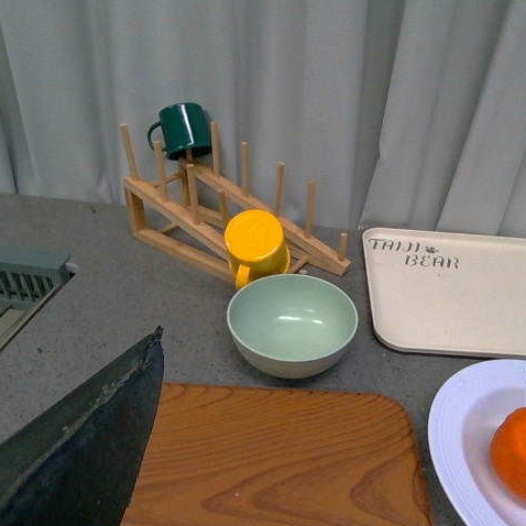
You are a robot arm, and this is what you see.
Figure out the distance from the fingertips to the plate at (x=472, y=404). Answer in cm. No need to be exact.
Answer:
37 centimeters
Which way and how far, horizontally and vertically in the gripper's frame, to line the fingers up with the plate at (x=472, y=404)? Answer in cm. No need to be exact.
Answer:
right by 15 centimeters, down by 25 centimeters
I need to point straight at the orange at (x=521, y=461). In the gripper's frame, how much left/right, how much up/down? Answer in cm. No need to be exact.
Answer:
right by 16 centimeters, down by 24 centimeters
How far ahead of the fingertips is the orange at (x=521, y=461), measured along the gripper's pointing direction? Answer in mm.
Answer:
144 millimeters
